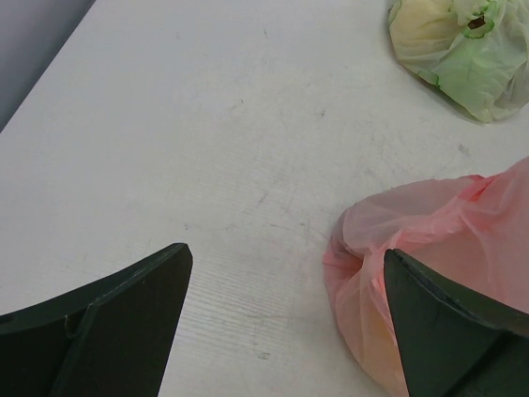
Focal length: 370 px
Exercise: find the lateral displacement from the fingertips to the bag located at (476, 39). Round it. Reply in plain English.
The left/right displacement of the bag located at (476, 39) relative to the tool tip is 22 cm to the right.

